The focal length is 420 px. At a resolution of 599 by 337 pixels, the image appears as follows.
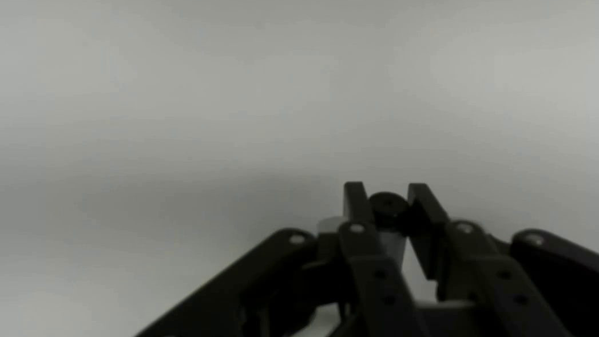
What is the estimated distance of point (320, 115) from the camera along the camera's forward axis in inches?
8.71

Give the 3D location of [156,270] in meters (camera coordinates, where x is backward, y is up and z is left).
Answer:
(-0.247, -0.059, 0.083)

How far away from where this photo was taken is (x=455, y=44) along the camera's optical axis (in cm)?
20.6

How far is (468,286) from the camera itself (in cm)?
10.2

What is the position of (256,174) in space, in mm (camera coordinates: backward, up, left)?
(-231, -3, 23)

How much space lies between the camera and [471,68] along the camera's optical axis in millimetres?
206

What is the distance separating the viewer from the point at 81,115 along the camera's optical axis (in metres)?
0.242

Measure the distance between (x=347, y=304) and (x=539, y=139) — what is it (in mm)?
154

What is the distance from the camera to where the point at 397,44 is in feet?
0.690

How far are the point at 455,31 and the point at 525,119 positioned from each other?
0.184 feet

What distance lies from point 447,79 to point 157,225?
17.8 cm

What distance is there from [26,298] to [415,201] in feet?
0.800

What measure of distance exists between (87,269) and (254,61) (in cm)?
15.8

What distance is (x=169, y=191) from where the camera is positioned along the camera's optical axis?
9.44 inches

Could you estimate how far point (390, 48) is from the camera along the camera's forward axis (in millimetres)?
211

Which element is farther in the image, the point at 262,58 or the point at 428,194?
the point at 262,58

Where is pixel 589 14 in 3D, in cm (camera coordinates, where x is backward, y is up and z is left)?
(-19.5, 7.4, -13.8)

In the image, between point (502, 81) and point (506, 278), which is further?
point (502, 81)

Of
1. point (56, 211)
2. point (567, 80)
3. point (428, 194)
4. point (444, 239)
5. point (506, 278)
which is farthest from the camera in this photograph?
point (56, 211)

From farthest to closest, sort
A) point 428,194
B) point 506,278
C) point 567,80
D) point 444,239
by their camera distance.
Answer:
point 567,80
point 428,194
point 444,239
point 506,278

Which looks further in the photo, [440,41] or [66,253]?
[66,253]

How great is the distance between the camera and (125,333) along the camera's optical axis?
0.839 ft

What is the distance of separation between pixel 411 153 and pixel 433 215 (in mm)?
83
